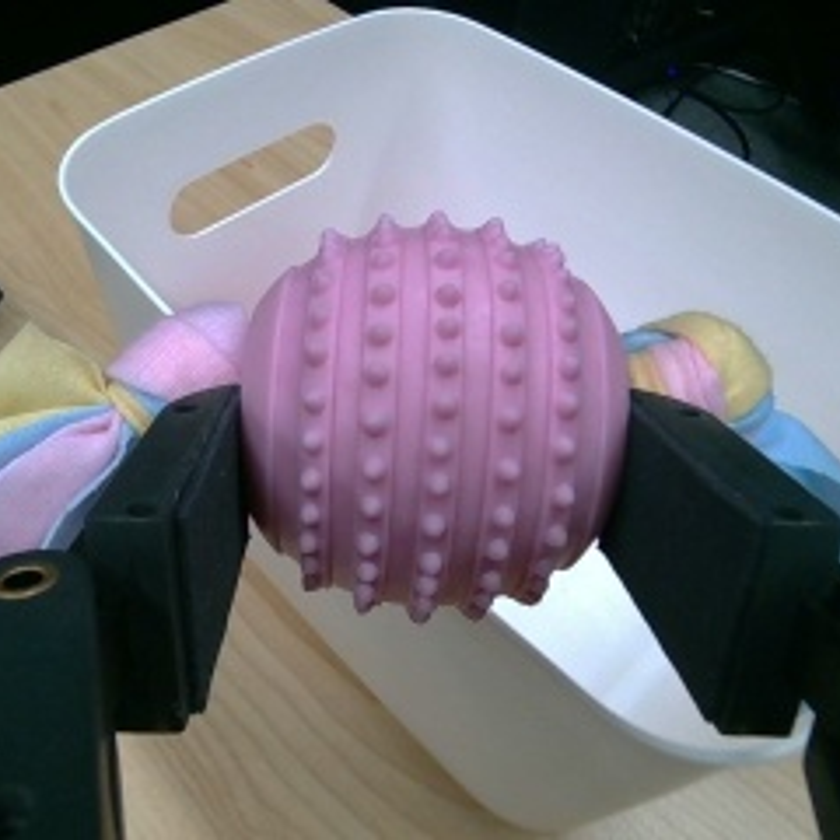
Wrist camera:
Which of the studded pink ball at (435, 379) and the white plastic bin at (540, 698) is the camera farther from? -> The white plastic bin.
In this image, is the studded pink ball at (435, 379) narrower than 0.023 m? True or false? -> False.
